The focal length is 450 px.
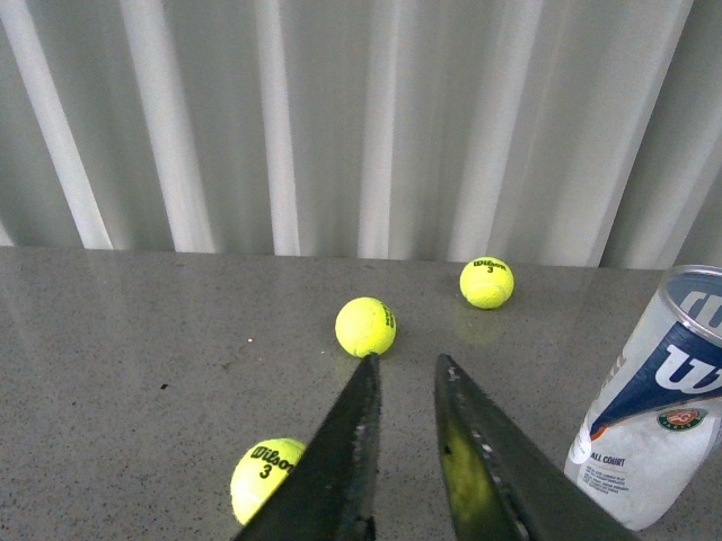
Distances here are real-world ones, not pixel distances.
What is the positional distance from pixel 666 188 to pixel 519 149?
0.761ft

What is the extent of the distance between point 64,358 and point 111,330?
0.188 ft

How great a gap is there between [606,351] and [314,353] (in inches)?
13.81

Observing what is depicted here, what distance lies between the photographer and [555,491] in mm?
62

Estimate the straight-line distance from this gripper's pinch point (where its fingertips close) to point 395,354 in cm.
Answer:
42.2

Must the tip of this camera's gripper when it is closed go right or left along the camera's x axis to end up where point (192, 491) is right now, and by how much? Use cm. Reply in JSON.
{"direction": "left", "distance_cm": 14.5}

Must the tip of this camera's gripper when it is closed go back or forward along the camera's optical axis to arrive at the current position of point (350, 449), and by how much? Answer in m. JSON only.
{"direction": "back", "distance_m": 0.033}

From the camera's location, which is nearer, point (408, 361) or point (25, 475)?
point (25, 475)

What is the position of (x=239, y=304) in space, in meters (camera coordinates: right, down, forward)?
(-0.157, 0.036, 0.585)

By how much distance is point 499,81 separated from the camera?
1.898 feet

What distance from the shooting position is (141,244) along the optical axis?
72.8 centimetres

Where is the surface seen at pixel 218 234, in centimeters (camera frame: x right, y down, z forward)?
(-22.0, -6.6, 69.7)

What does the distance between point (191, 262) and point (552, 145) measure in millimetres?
552

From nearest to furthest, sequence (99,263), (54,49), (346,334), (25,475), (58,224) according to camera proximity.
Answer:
(25,475) → (346,334) → (54,49) → (99,263) → (58,224)

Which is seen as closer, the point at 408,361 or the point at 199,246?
the point at 408,361

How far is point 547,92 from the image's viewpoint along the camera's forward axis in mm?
595

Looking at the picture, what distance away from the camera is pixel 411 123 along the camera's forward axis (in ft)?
1.965

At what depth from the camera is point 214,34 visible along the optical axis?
22.04 inches

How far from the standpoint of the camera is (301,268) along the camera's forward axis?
67.4 centimetres

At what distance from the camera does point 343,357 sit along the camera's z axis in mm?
508

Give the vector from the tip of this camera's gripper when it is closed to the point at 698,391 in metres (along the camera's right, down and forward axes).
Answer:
(0.190, 0.046, 0.160)

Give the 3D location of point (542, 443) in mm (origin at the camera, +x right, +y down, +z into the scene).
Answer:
(170, 156, 420)

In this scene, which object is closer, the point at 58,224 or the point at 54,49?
the point at 54,49

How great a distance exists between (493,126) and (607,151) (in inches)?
6.47

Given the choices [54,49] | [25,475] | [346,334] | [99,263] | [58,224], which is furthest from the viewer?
[58,224]

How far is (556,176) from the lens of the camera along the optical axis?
2.167ft

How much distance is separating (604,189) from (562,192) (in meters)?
0.056
